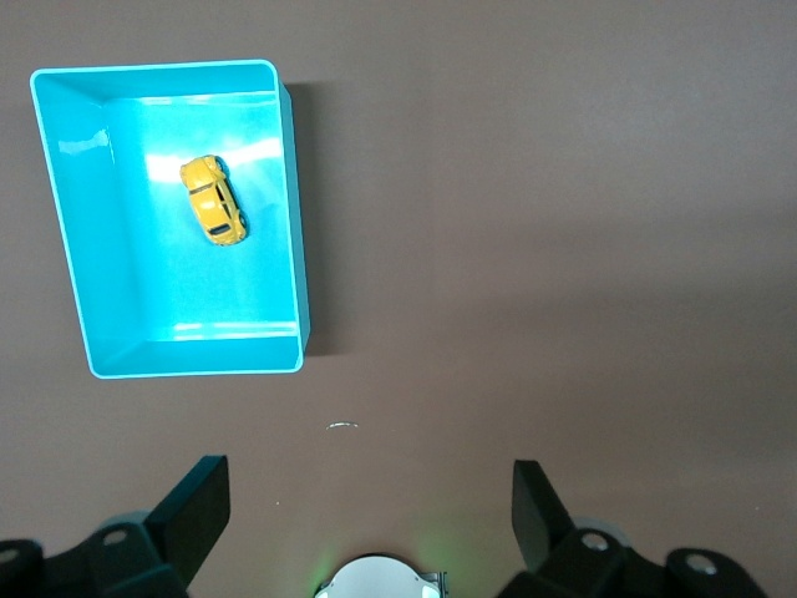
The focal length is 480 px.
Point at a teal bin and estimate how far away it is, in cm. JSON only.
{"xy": [172, 304], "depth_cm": 62.2}
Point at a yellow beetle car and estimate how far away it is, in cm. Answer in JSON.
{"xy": [219, 217], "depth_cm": 55.7}
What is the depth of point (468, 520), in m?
0.700
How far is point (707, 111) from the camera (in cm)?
56.5
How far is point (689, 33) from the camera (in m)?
0.545
